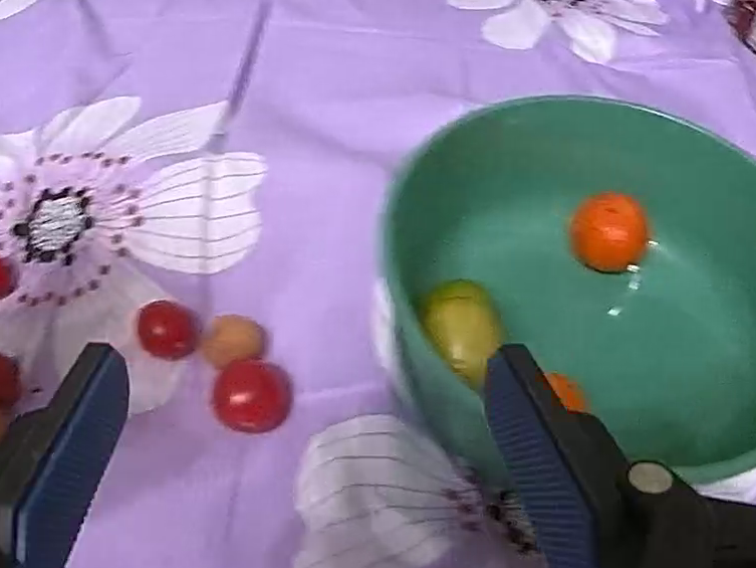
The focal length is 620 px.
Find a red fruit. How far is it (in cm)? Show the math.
Pixel: (251, 392)
Edge pixels: (212, 396), (290, 396)
Apparent size = 290 - 212 = 78 px
Physical size ≈ 3.2 cm
Distance = focal length * physical size / apparent size = 620 * 3.2 / 78 = 25.4 cm
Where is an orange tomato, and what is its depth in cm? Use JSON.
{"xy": [608, 229], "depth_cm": 28.4}
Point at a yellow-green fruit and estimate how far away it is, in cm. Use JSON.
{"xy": [458, 311], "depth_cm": 22.9}
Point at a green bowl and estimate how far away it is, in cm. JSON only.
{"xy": [709, 352], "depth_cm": 25.0}
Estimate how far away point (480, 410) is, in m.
0.17
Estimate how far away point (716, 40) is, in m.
0.44
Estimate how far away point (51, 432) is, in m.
0.08
